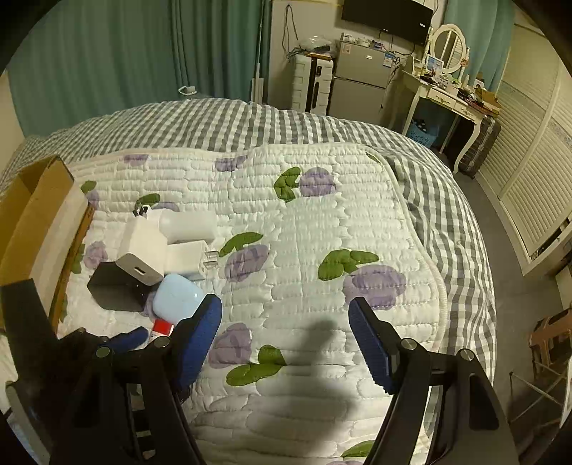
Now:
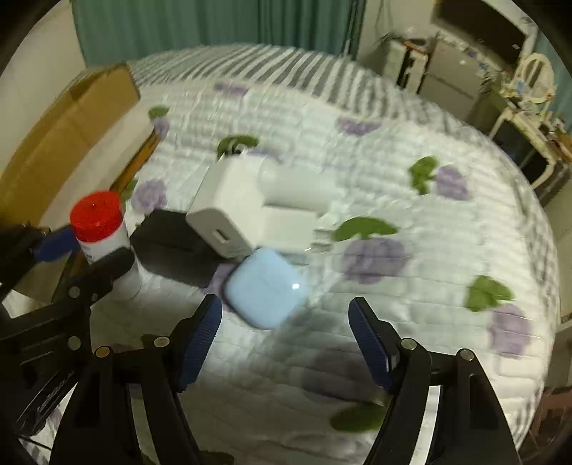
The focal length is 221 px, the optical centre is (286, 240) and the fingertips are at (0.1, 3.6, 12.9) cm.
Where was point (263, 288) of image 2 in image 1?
[174, 300]
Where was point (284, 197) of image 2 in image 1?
[179, 235]
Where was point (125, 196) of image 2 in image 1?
[78, 257]
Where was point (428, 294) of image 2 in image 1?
[285, 276]
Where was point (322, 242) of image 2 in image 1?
[212, 260]
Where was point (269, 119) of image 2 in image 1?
[165, 176]
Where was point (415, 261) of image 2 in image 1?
[275, 254]
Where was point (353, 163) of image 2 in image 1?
[230, 193]
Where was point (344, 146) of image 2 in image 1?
[222, 182]
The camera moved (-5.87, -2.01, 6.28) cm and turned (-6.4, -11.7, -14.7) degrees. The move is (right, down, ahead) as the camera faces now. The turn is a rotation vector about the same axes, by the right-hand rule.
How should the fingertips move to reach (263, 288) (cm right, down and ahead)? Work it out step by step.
In image 1: (174, 300)
Lens distortion: too large to triangulate
Depth by eye ≈ 14.1 cm
Right of the camera ≈ -1.4 cm
Down from the camera ≈ 3.2 cm
Offset = (right, down, depth) − fingertips = (-1.4, 3.2, 14.1) − (0.1, 3.6, 12.9) = (-1.5, -0.4, 1.2) cm
Between the fingers? maybe
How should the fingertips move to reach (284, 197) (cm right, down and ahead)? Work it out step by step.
In image 1: (179, 235)
Lens distortion: too large to triangulate
Depth by eye ≈ 17.2 cm
Right of the camera = (x − centre x) × depth ÷ focal length = (284 − 286) × 17.2 ÷ 221 = -0.2 cm
Down from the camera = (y − centre y) × depth ÷ focal length = (197 − 240) × 17.2 ÷ 221 = -3.3 cm
Offset = (right, down, depth) − fingertips = (-0.2, -3.3, 17.2) − (0.1, 3.6, 12.9) = (-0.3, -6.9, 4.3) cm
Between the fingers? no
